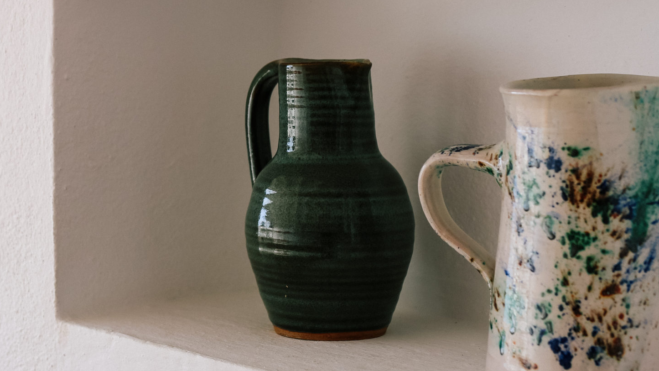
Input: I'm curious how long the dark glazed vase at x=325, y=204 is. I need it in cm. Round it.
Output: approx. 21 cm
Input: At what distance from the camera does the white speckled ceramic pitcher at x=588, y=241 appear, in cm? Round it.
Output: approx. 111 cm
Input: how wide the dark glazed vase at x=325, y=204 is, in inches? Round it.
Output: approx. 5 in
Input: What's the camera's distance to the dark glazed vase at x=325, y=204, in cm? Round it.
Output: approx. 123 cm
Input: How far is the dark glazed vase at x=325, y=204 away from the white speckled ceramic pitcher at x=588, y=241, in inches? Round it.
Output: approx. 8 in
